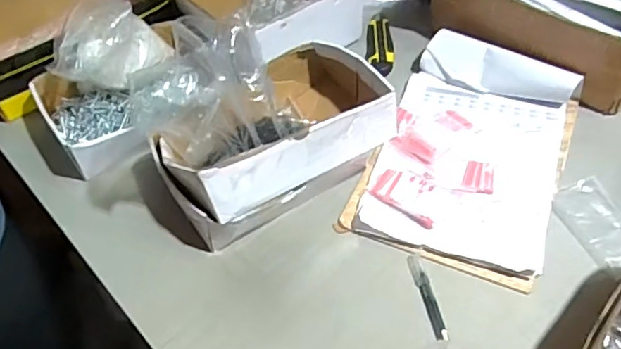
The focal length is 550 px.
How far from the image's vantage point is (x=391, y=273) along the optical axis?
1.999ft

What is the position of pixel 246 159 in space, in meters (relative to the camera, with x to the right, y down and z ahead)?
(-0.065, -0.015, 0.563)

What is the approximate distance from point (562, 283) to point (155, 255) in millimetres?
447

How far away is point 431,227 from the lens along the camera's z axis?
0.64 meters

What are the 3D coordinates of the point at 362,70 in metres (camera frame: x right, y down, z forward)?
(0.061, -0.121, 0.641)

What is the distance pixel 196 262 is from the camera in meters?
0.62

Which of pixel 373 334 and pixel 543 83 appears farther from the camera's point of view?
pixel 543 83

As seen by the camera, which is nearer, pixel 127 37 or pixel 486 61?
pixel 127 37

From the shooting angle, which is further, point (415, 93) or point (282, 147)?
point (415, 93)

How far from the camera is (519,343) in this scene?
0.55 m

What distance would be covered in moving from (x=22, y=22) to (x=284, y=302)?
2.066 feet

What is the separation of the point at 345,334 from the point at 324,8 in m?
0.45

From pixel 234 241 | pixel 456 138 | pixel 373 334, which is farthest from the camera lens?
pixel 456 138

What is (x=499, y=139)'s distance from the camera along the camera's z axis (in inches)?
27.71

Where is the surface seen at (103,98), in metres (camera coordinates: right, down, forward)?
(-0.280, -0.103, 0.748)

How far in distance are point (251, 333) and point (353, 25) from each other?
0.48 meters

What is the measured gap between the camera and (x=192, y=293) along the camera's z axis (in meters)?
0.60

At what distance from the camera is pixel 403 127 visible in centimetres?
72.9

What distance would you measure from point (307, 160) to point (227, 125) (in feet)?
0.37

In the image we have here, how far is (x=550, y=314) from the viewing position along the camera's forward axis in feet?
1.87

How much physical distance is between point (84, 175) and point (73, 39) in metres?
0.18

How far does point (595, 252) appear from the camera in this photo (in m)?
0.61

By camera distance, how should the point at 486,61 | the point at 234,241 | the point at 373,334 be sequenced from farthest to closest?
the point at 486,61 → the point at 234,241 → the point at 373,334
